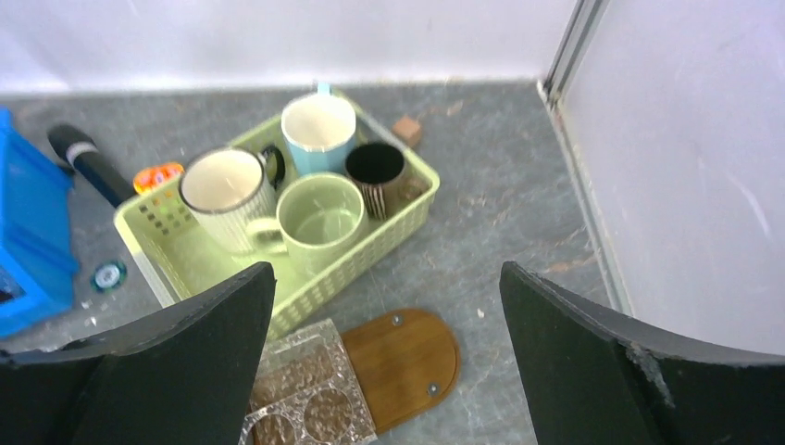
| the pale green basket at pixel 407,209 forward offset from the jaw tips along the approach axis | 0.19 m |
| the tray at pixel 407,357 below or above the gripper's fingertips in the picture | below |
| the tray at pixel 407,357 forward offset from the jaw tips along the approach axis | 0.07 m |
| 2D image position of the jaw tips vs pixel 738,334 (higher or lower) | higher |
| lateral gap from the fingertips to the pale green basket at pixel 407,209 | right 0.02 m |
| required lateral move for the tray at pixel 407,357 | right |
